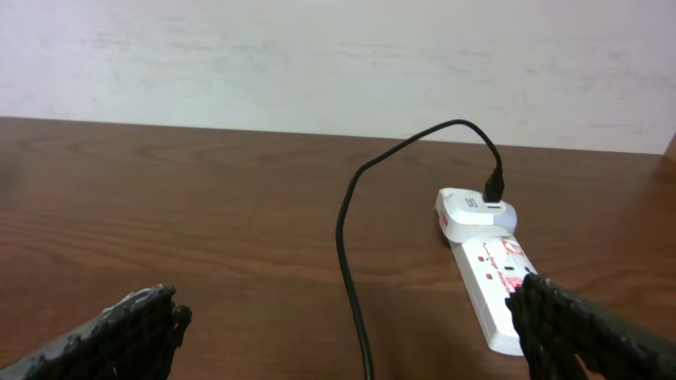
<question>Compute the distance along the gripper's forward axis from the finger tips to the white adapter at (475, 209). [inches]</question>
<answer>9.7 inches</answer>
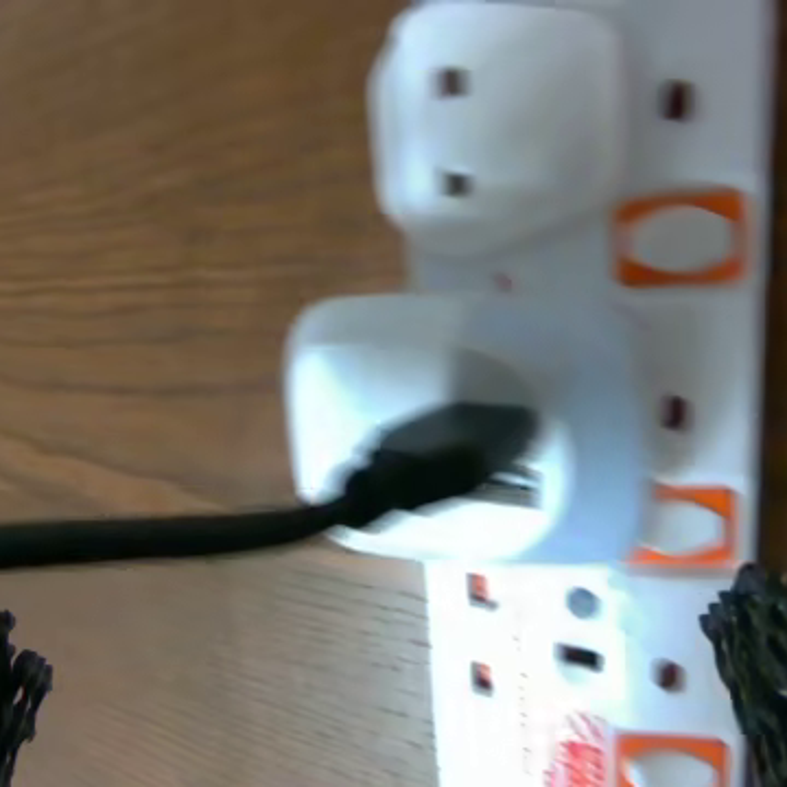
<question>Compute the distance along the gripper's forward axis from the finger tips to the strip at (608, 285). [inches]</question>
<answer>2.1 inches</answer>
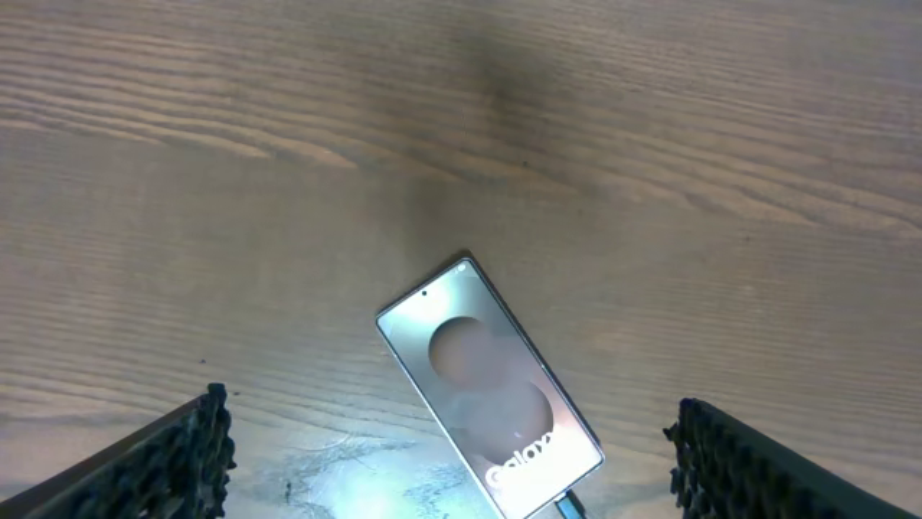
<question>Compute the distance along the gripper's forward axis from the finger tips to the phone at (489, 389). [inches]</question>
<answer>6.6 inches</answer>
